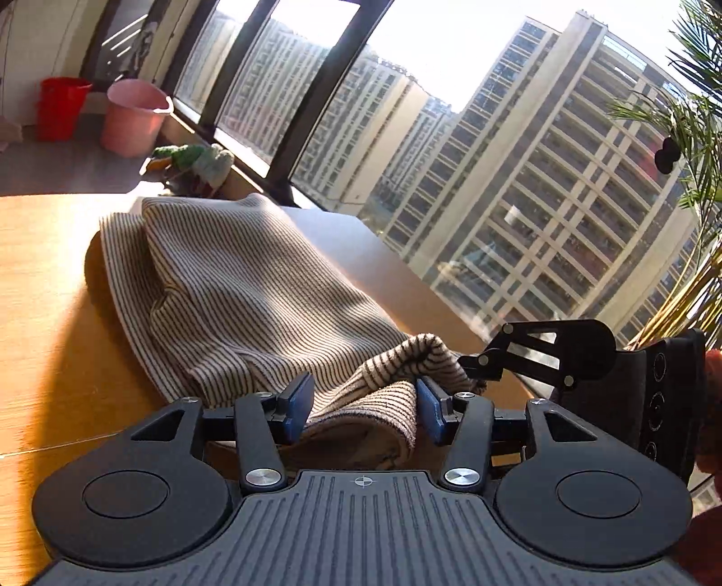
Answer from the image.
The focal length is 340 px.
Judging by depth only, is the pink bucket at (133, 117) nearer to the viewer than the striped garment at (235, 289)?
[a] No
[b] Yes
a

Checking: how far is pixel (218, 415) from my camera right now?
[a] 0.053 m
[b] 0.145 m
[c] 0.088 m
c

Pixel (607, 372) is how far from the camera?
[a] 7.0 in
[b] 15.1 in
a

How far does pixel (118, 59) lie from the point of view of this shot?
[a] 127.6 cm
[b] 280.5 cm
a

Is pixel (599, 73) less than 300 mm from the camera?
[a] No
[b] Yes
a

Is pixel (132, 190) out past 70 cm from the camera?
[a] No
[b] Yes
b

